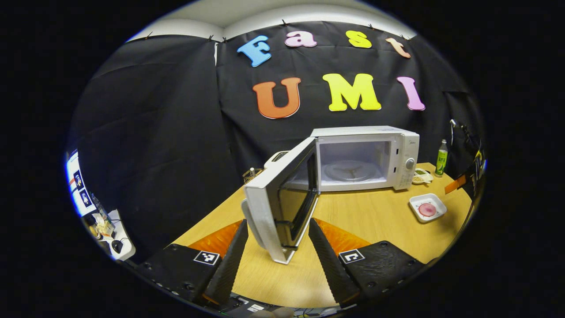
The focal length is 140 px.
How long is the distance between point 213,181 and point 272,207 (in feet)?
2.49

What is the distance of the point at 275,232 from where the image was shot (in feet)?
0.61

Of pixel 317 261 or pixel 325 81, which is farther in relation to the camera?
pixel 325 81

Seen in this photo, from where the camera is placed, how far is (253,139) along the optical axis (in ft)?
2.81

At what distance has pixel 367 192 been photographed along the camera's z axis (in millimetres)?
446

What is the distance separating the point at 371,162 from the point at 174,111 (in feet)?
3.45

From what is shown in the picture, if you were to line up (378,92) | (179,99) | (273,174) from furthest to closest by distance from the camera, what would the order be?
1. (378,92)
2. (179,99)
3. (273,174)

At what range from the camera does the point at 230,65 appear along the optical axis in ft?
2.37

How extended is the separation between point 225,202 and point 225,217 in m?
0.11

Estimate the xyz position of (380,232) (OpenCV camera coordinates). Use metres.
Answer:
(0.259, 0.209, 0.257)

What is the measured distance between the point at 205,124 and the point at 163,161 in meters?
0.35

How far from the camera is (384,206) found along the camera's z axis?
35.0 centimetres

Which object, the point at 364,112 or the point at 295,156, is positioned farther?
the point at 364,112

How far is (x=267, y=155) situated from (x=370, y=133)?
0.62m

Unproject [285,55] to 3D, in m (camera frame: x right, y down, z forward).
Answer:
(0.025, -0.795, 0.679)

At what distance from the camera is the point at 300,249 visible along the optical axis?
274 millimetres

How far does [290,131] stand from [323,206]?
550 mm

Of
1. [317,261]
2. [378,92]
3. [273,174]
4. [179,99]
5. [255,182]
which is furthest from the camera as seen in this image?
[378,92]

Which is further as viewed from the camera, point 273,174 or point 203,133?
point 203,133

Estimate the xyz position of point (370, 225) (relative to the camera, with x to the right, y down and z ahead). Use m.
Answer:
(0.244, 0.198, 0.293)

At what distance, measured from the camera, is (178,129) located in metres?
0.60

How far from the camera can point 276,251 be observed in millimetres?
212

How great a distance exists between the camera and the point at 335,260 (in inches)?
2.60
